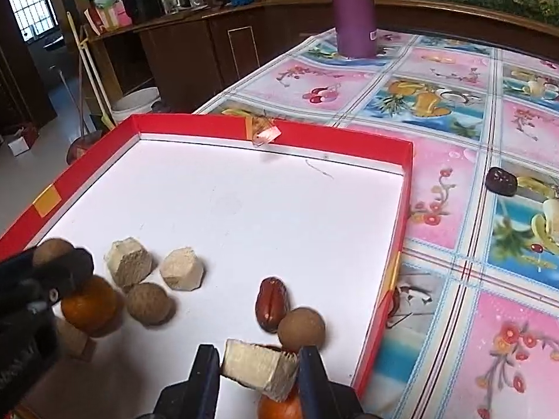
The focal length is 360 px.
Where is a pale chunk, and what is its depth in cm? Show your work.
Location: (259, 368)
Edge pixels: (251, 389), (265, 346)
Apparent span = sqrt((265 - 251)^2 + (389 - 346)^2) = 45 px
Physical span ≈ 1.5 cm
Depth = focal length * physical span / apparent span = 360 * 1.5 / 45 = 12.0 cm
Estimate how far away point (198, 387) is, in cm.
9.6
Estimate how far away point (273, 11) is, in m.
1.18
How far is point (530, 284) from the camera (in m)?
0.17
